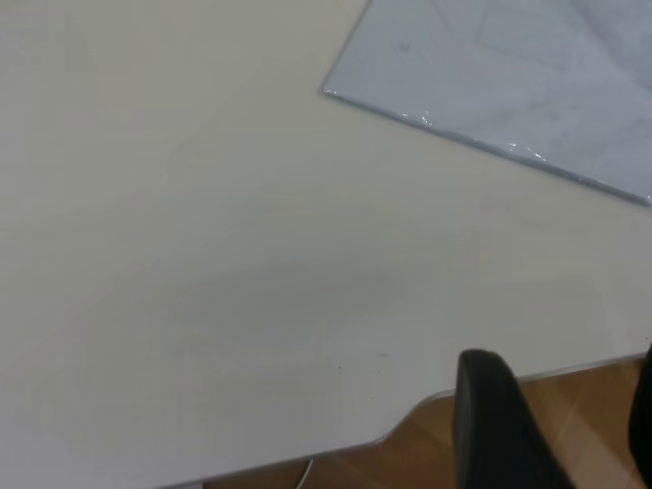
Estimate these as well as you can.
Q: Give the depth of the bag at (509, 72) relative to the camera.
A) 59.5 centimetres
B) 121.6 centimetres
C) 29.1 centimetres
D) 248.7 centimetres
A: A
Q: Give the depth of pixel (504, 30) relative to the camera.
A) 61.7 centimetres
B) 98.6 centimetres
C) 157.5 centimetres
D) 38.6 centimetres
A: A
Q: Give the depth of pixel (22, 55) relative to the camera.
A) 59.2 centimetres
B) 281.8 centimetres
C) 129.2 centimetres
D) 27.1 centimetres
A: A
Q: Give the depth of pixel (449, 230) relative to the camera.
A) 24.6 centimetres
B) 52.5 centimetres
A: B
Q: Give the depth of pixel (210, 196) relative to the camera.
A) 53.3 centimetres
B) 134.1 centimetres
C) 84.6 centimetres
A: A
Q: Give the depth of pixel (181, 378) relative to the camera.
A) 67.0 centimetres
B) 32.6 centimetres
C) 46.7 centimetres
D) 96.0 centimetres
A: C
